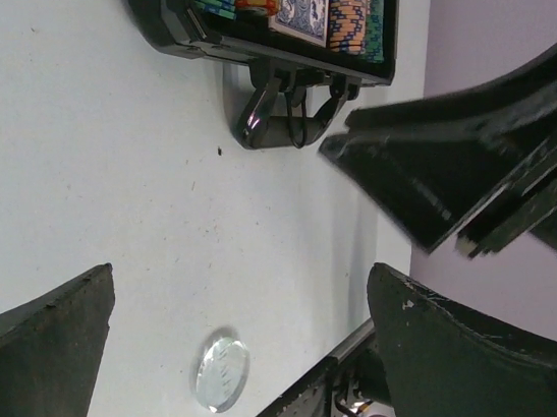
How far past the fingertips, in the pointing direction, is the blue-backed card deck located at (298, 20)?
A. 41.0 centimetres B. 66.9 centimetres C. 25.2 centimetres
C
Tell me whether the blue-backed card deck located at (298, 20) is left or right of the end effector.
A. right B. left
A
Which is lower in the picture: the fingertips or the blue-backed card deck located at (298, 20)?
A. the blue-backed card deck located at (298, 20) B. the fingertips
B
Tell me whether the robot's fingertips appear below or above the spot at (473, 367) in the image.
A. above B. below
A
